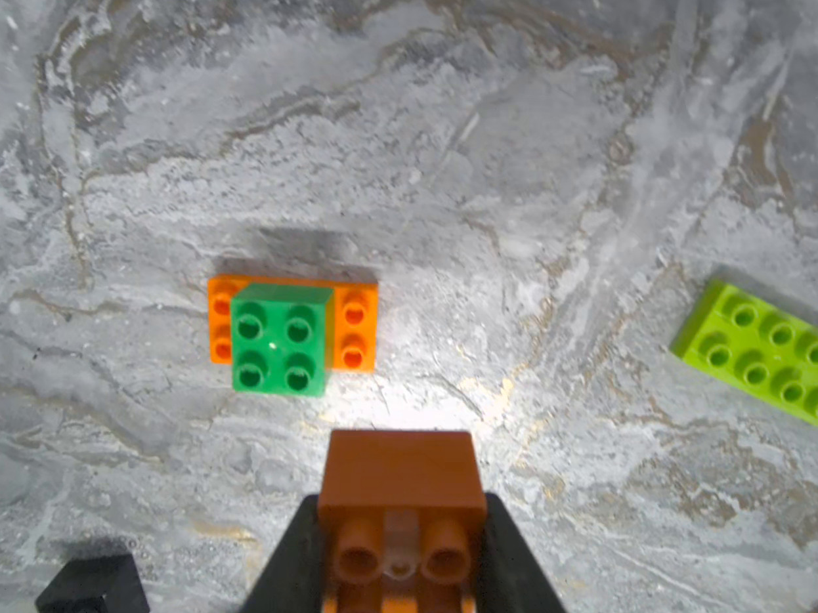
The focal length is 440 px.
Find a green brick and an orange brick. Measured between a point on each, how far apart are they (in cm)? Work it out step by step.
Green brick: at (746, 342), depth ≈ 16.7 cm
Orange brick: at (356, 298), depth ≈ 16.4 cm
Offset across the image ≈ 14.8 cm
Depth offset = 16.7 - 16.4 = 0.3 cm
Distance = √(offset across the image² + depth offset²) = √(14.8² + 0.3²) = 14.8 cm
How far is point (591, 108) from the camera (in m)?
0.160
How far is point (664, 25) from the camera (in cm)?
15.4
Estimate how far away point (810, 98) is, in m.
0.159
